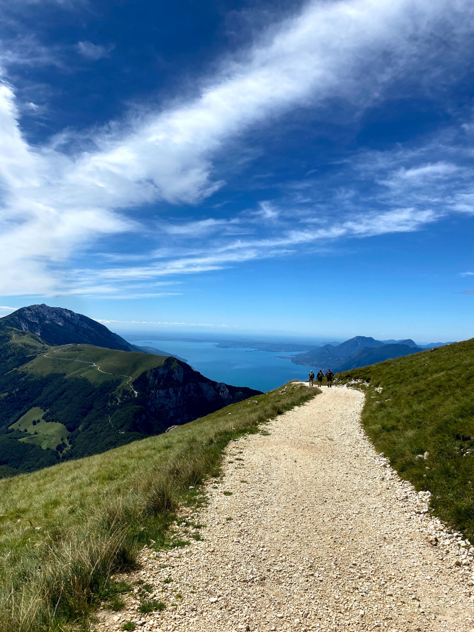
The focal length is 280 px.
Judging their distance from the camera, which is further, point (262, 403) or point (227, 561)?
point (262, 403)

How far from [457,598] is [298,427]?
533 inches

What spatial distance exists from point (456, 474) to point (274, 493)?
600 centimetres

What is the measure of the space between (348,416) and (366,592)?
16.2 meters

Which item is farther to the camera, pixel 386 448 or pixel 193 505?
pixel 386 448

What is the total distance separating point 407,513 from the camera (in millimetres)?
8859

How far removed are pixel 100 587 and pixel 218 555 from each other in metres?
2.73

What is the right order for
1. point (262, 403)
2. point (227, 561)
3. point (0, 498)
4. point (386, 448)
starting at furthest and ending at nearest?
point (262, 403)
point (0, 498)
point (386, 448)
point (227, 561)

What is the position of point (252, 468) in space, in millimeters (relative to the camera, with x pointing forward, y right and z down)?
(12766, 686, 6827)

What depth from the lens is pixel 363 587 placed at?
6.30 metres

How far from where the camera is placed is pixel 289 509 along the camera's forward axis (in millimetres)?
9305

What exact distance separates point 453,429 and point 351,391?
21.7m

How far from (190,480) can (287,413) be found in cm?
1349

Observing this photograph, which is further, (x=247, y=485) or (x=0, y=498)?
(x=0, y=498)

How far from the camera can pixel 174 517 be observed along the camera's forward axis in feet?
29.1

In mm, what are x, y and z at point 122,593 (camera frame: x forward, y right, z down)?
(5973, -2407, 5832)

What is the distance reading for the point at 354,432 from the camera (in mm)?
17547

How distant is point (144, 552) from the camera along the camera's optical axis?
24.0ft

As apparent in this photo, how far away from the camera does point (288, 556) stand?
7.22m

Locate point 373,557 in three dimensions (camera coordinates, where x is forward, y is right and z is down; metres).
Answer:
(7.16, 3.42, 6.08)

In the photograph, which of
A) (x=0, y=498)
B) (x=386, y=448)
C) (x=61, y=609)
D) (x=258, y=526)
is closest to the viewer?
(x=61, y=609)

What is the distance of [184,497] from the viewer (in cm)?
1013

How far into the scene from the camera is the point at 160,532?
26.6 feet
